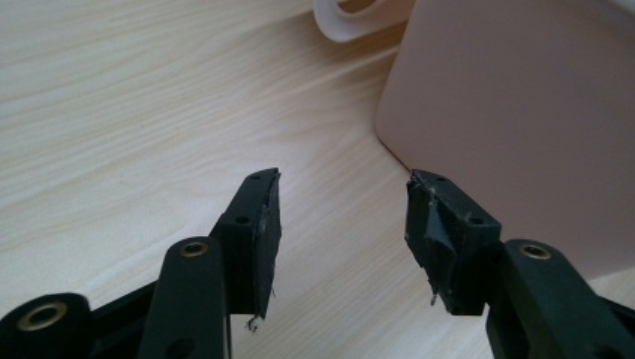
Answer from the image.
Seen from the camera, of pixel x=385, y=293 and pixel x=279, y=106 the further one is pixel x=279, y=106.
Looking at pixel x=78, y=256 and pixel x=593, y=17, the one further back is pixel x=78, y=256.
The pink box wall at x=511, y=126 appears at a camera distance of 0.146 metres.
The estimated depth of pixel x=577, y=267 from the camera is 0.153 metres.
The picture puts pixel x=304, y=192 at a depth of 0.198 metres.
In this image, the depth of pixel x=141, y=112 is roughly 0.213 metres.
